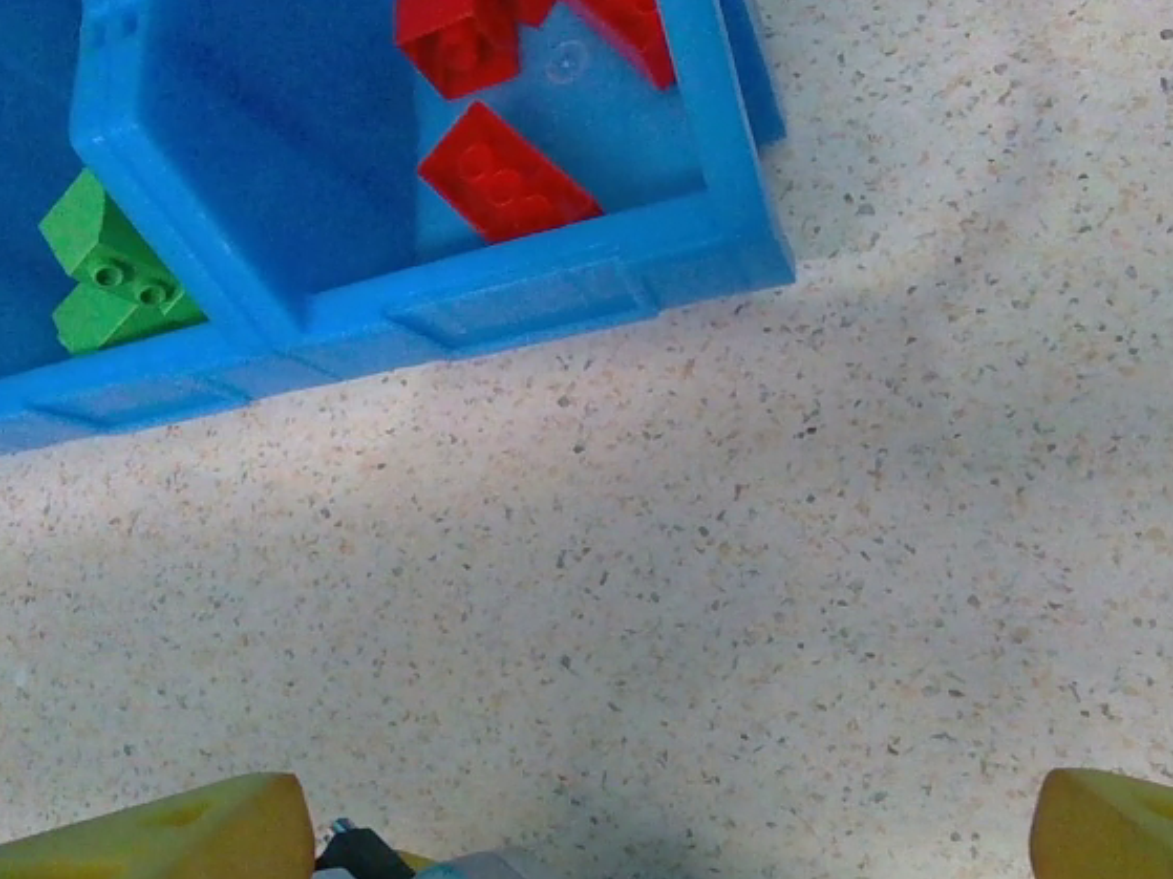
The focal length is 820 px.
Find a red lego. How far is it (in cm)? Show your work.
Position in the image: (487, 170)
Endpoints: (476, 227), (541, 153)
Size in the image = √((541 − 476)² + (227 − 153)²) = 98 px
Actual size ≈ 3.1 cm
Distance = focal length × actual size / size in the image = 820 × 3.1 / 98 = 25.9 cm
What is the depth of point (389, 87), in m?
0.296
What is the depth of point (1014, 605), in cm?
21.3
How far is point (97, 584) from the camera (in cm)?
33.3
